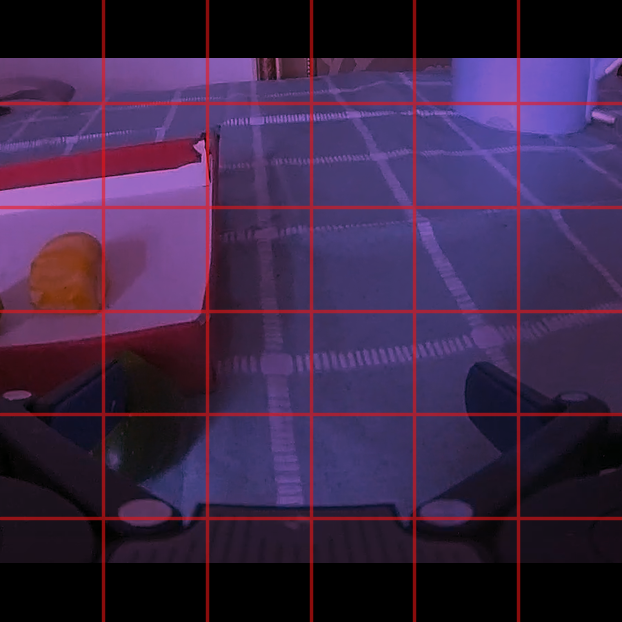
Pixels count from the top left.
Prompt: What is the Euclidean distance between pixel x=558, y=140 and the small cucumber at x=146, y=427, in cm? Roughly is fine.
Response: 43 centimeters

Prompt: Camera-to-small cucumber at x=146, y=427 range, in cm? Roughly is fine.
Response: Depth: 15 centimeters.

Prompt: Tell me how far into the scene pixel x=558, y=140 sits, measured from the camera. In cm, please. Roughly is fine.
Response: Depth: 42 centimeters.

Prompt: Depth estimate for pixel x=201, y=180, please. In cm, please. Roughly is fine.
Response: Estimated at 33 centimeters.

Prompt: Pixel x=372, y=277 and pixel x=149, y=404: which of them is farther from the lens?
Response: Pixel x=372, y=277 sits farther back.

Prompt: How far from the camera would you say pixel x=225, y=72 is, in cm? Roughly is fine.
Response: That's 73 centimeters.

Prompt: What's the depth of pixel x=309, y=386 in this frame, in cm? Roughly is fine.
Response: It's about 20 centimeters away.

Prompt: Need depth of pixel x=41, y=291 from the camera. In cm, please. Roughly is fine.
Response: Approximately 22 centimeters.

